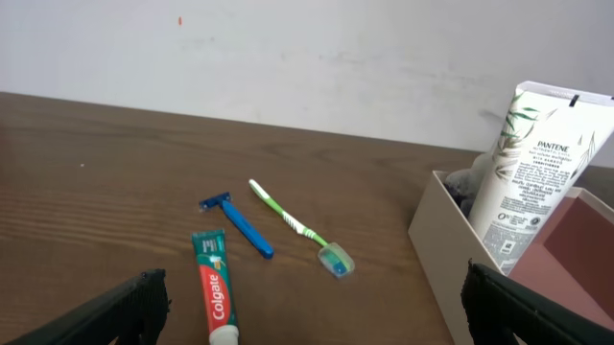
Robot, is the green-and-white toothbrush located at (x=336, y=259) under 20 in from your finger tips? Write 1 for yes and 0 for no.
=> 1
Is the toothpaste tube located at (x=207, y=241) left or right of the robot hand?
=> Left
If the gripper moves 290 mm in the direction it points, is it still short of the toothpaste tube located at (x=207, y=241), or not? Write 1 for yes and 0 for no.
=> 0
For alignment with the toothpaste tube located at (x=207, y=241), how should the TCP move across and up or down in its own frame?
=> Left 4.1 in and down 5.1 in
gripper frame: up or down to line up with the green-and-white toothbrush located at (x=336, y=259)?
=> Down
